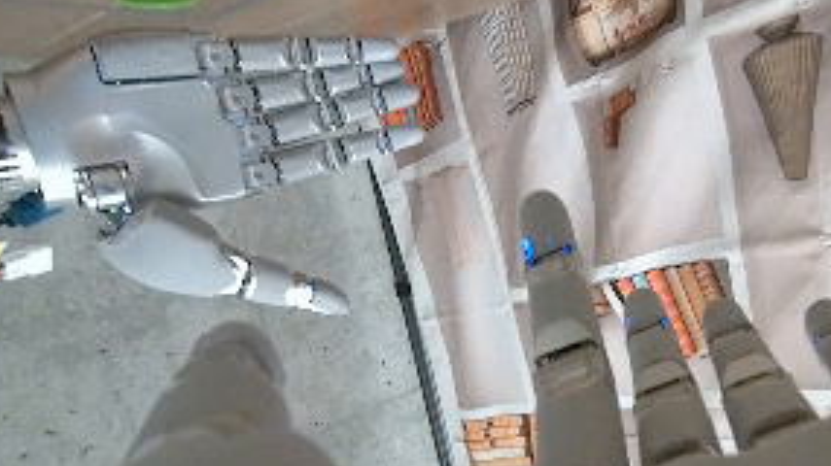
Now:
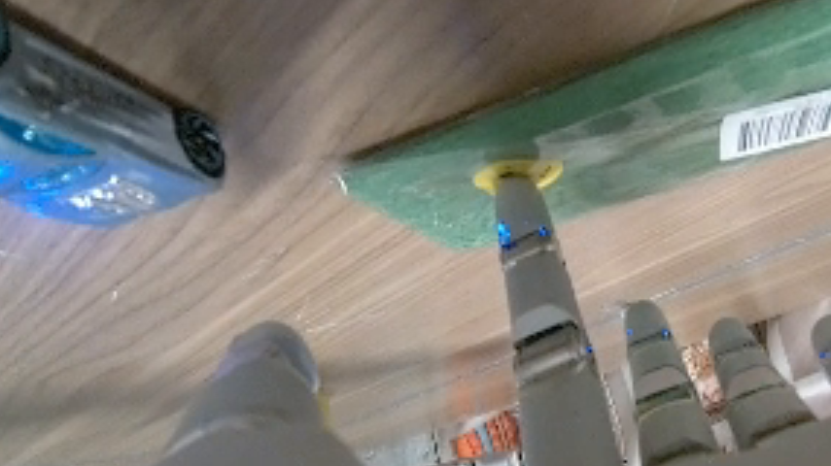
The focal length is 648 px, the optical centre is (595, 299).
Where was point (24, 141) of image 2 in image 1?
out of view
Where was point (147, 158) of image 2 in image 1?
out of view
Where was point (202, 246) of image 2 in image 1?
out of view
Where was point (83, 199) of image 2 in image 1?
out of view
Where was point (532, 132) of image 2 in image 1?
out of view
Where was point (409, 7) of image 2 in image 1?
out of view
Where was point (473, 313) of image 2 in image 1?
out of view
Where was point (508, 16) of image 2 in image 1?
out of view
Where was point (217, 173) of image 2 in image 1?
out of view
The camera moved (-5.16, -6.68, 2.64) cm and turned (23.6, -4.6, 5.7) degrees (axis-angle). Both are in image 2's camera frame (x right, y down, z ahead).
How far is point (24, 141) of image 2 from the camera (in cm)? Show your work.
Same point in image 1: out of view, so can't triangulate
Estimated depth ~ 10.7 cm
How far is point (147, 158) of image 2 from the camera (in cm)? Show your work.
Same point in image 1: out of view, so can't triangulate
Estimated depth ~ 12.5 cm
